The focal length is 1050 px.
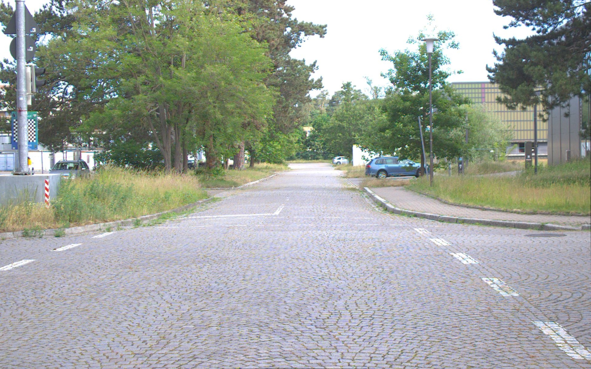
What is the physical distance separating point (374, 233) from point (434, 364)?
1201 centimetres

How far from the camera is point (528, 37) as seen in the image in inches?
1552

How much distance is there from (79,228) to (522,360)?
14.8 m

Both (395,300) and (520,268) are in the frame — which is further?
(520,268)

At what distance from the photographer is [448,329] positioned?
8.82 metres

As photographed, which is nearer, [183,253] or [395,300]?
[395,300]

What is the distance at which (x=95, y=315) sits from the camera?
968 cm

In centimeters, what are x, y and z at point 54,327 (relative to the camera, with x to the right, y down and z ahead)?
(-209, 127, 922)

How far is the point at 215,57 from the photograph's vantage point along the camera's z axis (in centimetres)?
5169

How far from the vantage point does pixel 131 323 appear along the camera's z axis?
9217 mm

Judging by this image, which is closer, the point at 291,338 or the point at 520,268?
the point at 291,338

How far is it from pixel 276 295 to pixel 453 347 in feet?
10.5

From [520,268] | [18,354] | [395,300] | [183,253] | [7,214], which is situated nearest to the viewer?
[18,354]

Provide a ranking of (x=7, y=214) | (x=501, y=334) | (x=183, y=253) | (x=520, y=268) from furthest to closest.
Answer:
(x=7, y=214), (x=183, y=253), (x=520, y=268), (x=501, y=334)

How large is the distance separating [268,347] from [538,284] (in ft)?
15.3

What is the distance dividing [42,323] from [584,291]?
5532 millimetres

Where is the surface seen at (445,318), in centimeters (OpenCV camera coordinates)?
(134, 121, 929)

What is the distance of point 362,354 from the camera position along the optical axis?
781 centimetres

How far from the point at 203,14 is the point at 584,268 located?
42642 mm

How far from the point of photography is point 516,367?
24.3 ft

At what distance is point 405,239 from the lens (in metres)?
17.9

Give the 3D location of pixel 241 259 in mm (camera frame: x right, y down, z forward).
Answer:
(-715, 1075, 14491)

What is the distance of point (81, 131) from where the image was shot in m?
62.3
